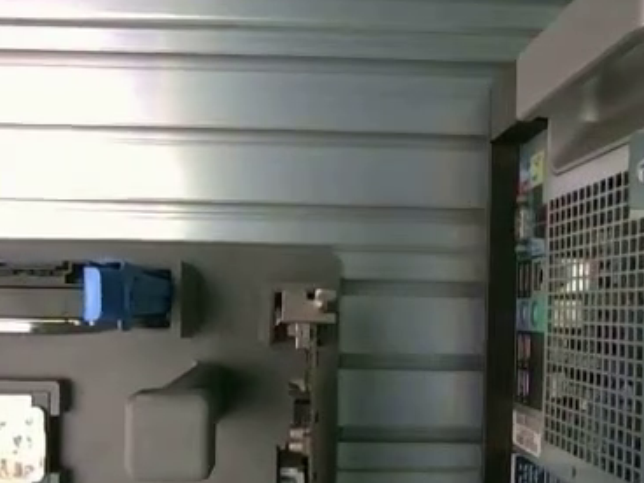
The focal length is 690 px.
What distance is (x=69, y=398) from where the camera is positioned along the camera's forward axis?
0.35 metres

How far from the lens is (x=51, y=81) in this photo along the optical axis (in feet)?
1.23

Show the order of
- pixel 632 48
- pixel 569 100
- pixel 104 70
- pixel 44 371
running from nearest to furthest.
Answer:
pixel 632 48
pixel 569 100
pixel 44 371
pixel 104 70

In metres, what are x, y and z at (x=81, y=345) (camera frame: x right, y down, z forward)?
(-0.128, 0.055, 0.357)

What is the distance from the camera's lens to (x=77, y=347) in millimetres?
357

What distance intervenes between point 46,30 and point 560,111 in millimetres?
267

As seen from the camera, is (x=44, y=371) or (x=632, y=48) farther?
(x=44, y=371)

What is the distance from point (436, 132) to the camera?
15.05 inches

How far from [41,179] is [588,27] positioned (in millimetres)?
274

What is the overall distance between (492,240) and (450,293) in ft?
0.12

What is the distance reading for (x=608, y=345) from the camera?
0.26 metres

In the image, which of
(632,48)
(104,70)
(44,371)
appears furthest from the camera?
(104,70)

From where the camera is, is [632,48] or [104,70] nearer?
[632,48]

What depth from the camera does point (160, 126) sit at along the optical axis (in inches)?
14.81

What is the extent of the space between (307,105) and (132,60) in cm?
9.8

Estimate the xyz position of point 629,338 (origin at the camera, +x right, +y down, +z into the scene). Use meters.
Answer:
(0.108, 0.035, 0.244)

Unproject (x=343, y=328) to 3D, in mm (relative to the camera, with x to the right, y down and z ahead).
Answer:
(12, 47, 372)

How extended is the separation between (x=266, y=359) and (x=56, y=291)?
0.547 feet

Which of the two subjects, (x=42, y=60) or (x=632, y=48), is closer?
(x=632, y=48)

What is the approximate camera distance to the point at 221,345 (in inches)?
14.27

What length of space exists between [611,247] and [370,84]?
0.17 meters

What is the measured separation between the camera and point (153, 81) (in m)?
0.38

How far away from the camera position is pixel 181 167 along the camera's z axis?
37.4 cm
